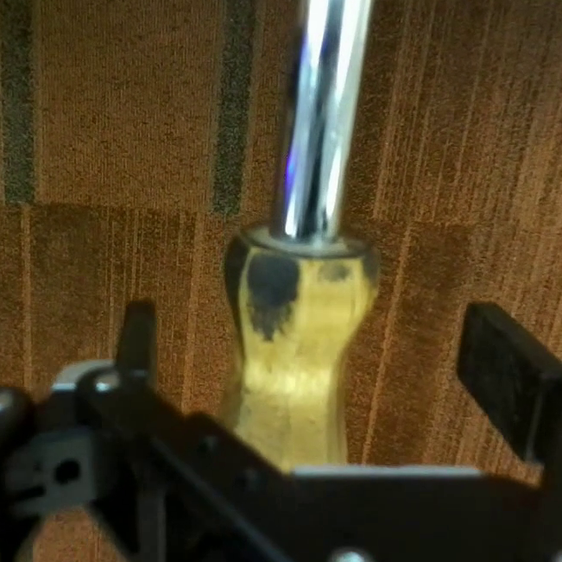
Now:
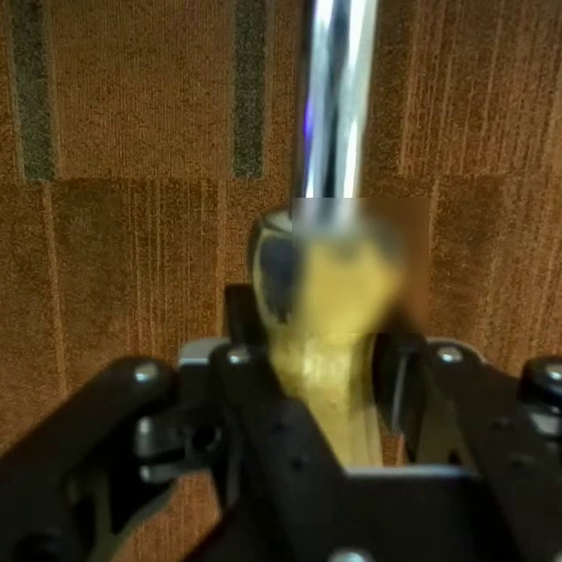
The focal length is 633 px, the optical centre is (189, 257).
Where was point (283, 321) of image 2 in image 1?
moved
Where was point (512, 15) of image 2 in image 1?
[488, 74]
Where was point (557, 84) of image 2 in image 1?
[528, 141]
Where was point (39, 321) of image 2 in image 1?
[9, 342]
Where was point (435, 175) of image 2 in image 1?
[407, 221]
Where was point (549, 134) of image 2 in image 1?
[518, 188]
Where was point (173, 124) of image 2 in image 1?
[155, 156]
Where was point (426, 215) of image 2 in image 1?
[397, 259]
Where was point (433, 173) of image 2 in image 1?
[406, 220]
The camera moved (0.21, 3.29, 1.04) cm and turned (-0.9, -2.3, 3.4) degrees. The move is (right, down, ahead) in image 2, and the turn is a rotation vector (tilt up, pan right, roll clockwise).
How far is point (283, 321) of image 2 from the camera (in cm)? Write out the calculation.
Match in image 1: it moved, so can't triangulate
Estimated depth ≈ 13.1 cm
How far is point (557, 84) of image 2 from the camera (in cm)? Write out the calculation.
Match in image 1: (528, 141)
Lens distortion: small
Without the rotation = (528, 141) rotated by (0.9, 2.3, -3.4) degrees = (555, 107)
Disparity in y = 107 − 84 = 23 px
Pixels from centre = 107 − 257 = -150 px
Depth = (focal length × move down − pixels from centre × move ahead) ÷ disparity = (633 × 3.29 − (-150) × 1.04) ÷ 23 = (2082.57 − (-156)) ÷ 23 = 2238.57 ÷ 23 = 97.3 cm
